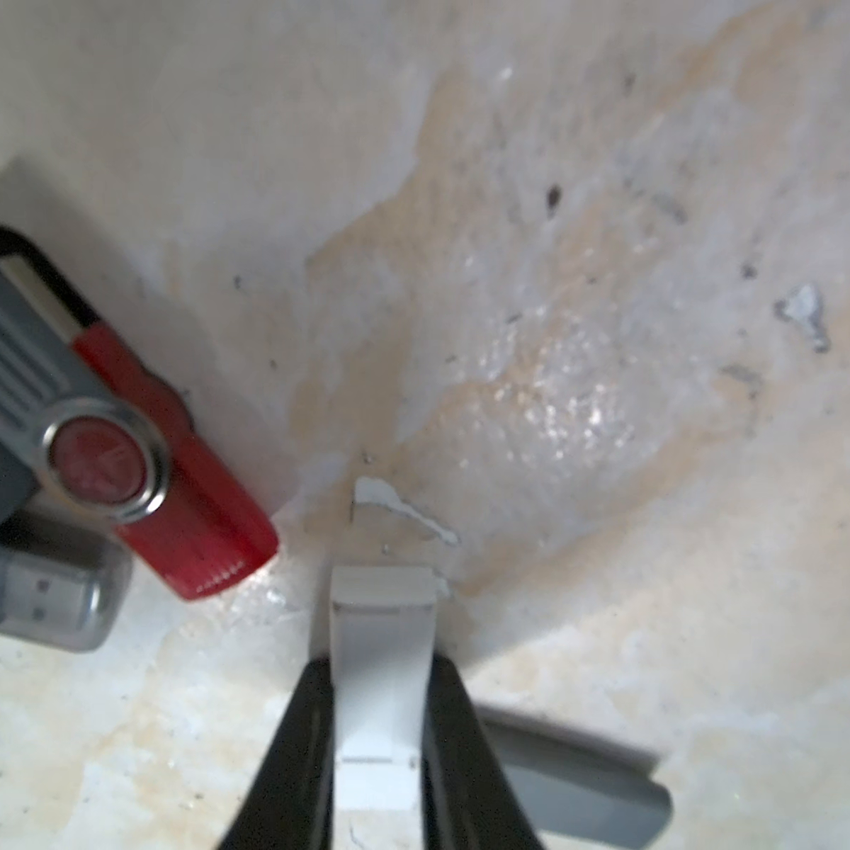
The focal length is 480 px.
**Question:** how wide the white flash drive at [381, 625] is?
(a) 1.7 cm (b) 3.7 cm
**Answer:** a

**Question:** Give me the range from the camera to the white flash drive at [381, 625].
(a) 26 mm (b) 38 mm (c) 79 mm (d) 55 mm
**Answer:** c

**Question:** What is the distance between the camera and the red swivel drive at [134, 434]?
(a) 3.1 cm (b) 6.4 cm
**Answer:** b

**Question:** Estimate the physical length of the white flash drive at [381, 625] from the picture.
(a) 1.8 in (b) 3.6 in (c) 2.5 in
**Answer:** a

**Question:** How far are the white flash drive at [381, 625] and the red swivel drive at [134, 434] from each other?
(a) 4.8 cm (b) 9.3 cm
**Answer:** a

